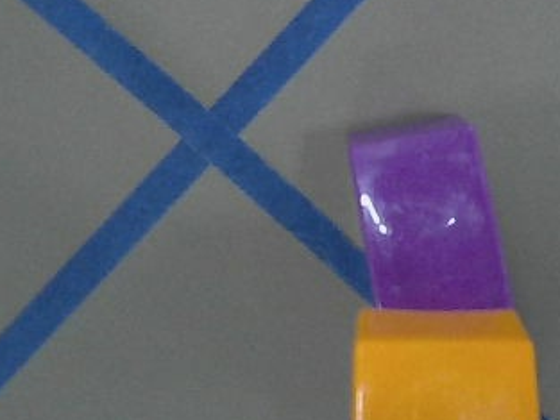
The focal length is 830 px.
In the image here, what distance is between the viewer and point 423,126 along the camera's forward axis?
204 millimetres

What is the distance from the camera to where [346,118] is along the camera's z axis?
21.2cm

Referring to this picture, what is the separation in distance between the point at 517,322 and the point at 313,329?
0.082 metres

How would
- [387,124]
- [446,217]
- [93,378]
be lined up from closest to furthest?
[446,217] < [387,124] < [93,378]

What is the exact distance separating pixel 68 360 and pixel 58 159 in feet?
0.178

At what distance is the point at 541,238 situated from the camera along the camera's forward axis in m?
0.216

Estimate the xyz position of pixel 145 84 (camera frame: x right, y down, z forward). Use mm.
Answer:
(-34, -32, 213)

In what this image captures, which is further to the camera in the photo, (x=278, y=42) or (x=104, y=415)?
(x=104, y=415)

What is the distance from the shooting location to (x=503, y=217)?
0.707 feet

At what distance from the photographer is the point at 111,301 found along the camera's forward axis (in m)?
0.228

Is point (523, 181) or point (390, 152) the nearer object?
point (390, 152)

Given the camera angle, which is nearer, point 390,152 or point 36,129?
point 390,152

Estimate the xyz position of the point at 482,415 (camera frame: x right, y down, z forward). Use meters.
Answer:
(0.034, 0.035, 0.142)

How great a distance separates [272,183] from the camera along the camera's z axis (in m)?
0.218

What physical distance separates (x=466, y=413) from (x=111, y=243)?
11.4 centimetres

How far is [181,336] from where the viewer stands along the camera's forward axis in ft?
0.752

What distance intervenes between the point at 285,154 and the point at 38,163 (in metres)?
0.063

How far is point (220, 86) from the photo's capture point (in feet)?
0.696

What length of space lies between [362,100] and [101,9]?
69mm

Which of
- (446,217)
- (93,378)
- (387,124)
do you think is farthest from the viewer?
(93,378)

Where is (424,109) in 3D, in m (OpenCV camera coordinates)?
(0.037, -0.026, 0.210)

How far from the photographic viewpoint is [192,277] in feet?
0.738

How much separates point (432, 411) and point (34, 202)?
12.5 centimetres
